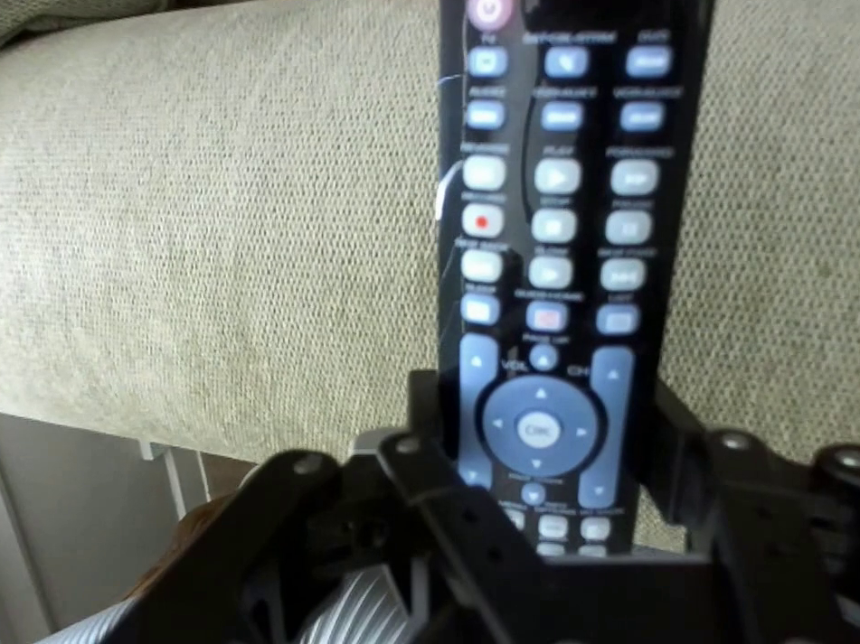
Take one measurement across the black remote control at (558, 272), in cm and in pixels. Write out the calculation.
Physical size ≈ 4.7 cm
Opposite edges: (439, 270), (670, 275)
Apparent size = √((670 − 439)² + (275 − 270)²) = 231 px
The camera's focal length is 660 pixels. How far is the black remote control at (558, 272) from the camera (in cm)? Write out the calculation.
Depth = focal length × physical size / apparent size = 660 × 4.7 / 231 = 13.4 cm
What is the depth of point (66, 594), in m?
1.16
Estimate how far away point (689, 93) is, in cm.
12.2
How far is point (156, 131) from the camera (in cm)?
34.2
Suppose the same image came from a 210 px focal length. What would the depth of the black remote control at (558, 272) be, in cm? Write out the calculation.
Depth = focal length × physical size / apparent size = 210 × 4.7 / 231 = 4.3 cm
